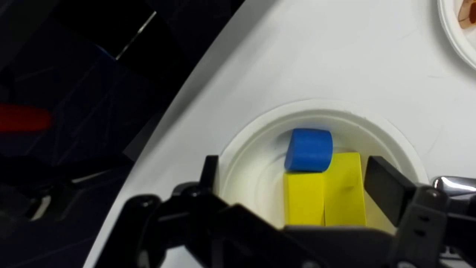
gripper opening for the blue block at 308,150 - 1.3 in
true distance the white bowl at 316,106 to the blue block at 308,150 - 1.5 in
